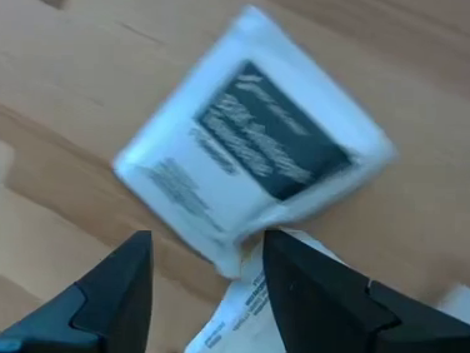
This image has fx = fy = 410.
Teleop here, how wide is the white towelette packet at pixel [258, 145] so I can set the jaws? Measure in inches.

2.2 in

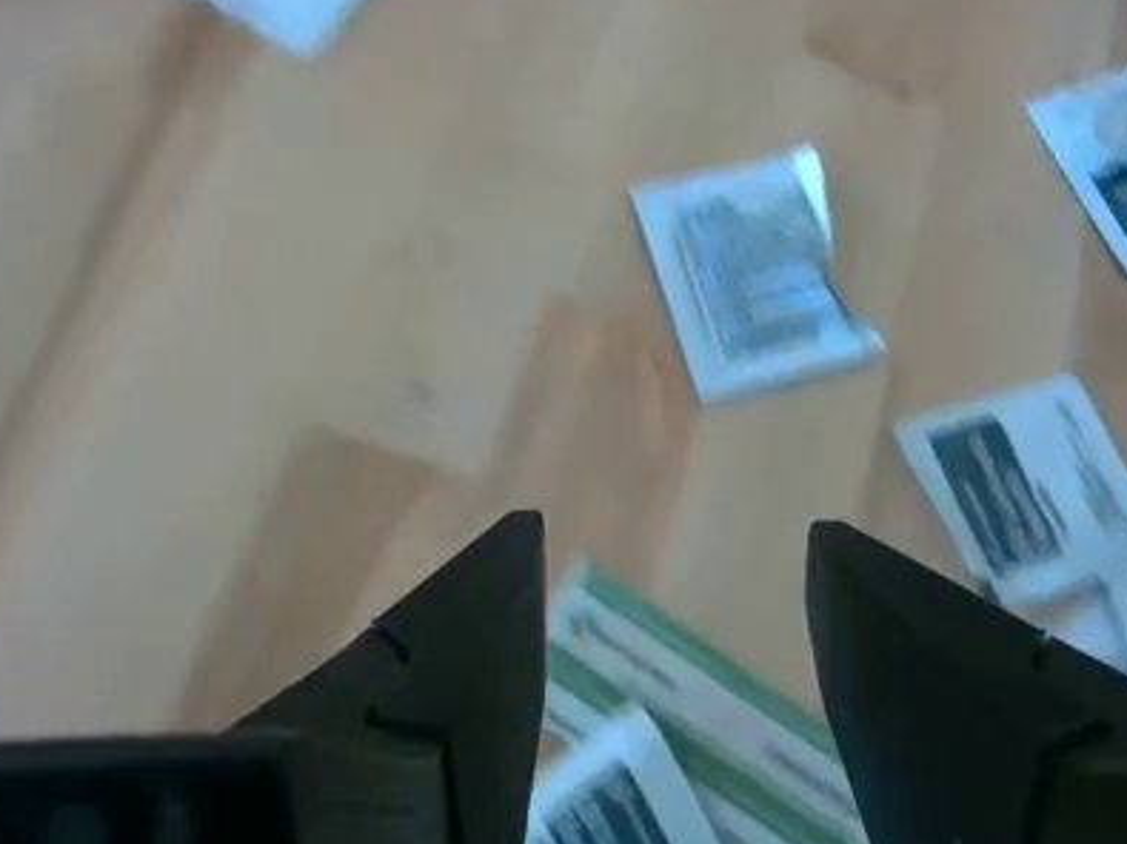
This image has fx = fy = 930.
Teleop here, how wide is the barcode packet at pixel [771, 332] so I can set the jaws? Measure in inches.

1.8 in

